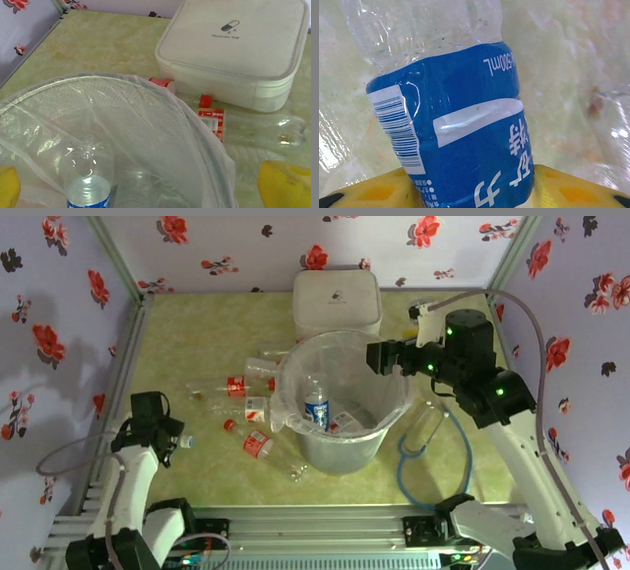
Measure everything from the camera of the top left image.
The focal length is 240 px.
Operator: Teleop check — nudging the hand 2 in forward, would it still be short of the Pepsi bottle at x=88, y=192?
Robot: Yes.
Operator: how far r the fingers from the red-labelled bottle at x=255, y=129
[inches] A rough figure will do. Just the number.
Robot: 16
Operator: From the tips of the fingers, how far forward along the approach axis is the bin at x=119, y=81 in inches? A rough figure will do. Just the number.
Robot: 5
Operator: sideways and vertical correction to aim the gripper at the Pepsi bottle at x=88, y=192 in inches? A rough figure will do.
Robot: left: 2; down: 6
Operator: Would the gripper have to move left or right to meet the bin at x=119, y=81?
Robot: left
